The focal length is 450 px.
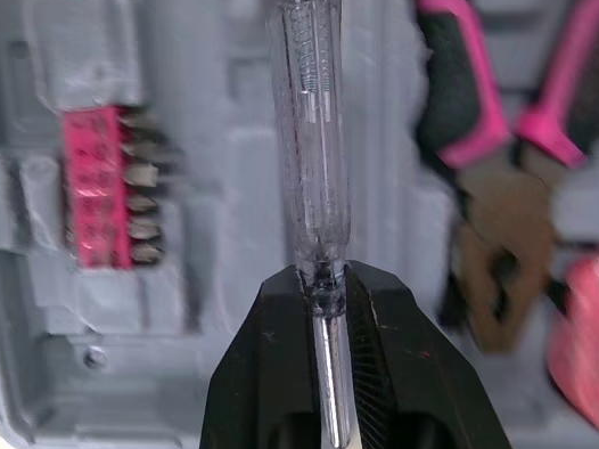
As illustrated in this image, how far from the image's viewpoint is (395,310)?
0.240 feet

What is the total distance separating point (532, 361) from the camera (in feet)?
0.426

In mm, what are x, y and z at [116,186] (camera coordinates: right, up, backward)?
(-51, 11, -123)

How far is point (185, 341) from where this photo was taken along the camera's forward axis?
0.131 meters

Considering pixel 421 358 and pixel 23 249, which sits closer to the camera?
pixel 421 358

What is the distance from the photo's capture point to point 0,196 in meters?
0.127

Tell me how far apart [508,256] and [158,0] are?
119 millimetres

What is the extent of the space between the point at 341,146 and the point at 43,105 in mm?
90

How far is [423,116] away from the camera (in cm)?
11.8

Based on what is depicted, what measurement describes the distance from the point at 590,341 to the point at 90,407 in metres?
0.149

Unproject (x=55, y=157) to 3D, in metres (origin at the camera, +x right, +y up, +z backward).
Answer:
(-0.070, 0.019, -0.125)

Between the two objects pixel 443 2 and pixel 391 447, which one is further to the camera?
pixel 443 2

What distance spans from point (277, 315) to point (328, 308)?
0.028m

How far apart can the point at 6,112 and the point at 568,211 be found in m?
0.160

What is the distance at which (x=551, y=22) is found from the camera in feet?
0.385

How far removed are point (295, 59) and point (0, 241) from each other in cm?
10.4

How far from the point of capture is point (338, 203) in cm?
9.7

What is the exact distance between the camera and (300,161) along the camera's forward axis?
0.094m

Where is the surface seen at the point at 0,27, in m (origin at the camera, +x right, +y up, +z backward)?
(-0.083, 0.054, -0.122)

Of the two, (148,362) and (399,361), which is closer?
(399,361)

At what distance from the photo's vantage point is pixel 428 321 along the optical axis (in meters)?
0.071
